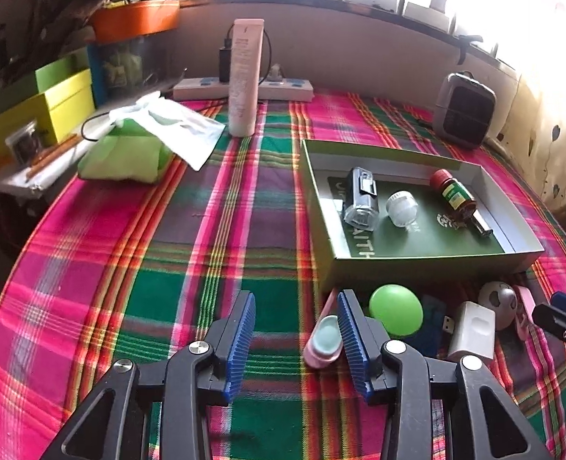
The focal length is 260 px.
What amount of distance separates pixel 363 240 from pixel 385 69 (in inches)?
20.25

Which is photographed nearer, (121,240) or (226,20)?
(121,240)

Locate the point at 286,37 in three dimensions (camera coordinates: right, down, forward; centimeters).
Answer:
(0.3, -43.6, 47.7)

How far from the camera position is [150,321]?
0.14 m

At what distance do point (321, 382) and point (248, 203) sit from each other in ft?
0.50

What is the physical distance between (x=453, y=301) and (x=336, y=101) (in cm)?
42.4

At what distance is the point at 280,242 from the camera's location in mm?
193

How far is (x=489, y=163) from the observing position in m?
0.37

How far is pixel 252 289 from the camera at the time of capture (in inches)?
6.46

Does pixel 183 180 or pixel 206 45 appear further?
pixel 206 45

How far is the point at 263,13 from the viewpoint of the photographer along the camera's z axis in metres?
0.44

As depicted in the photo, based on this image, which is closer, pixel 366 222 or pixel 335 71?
pixel 366 222

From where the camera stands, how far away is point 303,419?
0.359 feet

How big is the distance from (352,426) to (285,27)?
26.20 inches

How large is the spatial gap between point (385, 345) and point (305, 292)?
0.304ft

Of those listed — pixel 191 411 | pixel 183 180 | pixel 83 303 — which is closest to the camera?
pixel 191 411

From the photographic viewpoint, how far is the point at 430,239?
208mm

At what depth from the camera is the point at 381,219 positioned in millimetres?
218

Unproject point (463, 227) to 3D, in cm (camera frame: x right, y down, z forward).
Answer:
(18.7, -0.3, 22.5)

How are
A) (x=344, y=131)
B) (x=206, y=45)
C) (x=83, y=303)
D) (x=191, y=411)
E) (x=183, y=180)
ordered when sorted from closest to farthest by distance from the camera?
(x=191, y=411) → (x=83, y=303) → (x=183, y=180) → (x=344, y=131) → (x=206, y=45)

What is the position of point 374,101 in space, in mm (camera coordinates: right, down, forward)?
(199, -287, 503)

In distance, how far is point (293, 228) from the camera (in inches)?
8.05

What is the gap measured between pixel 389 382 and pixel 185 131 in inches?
11.82
